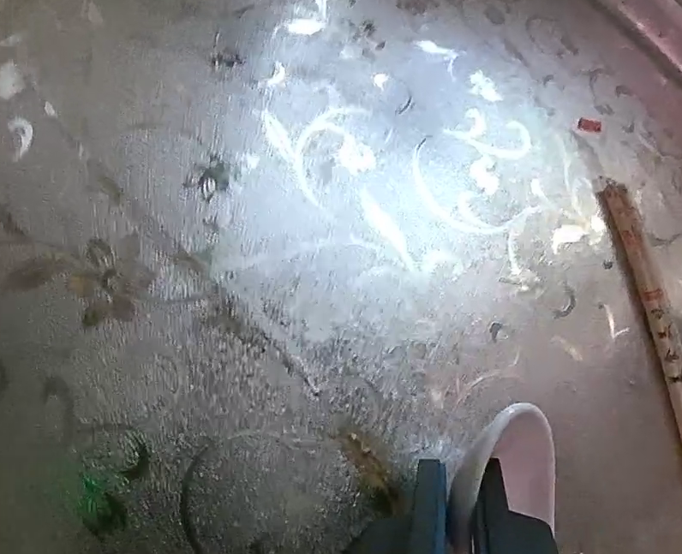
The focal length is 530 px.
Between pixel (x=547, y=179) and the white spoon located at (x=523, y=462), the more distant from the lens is pixel (x=547, y=179).
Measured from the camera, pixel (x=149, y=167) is one hundred forty-one millimetres away.
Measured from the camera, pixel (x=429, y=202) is one hundred sixty-seven millimetres away.
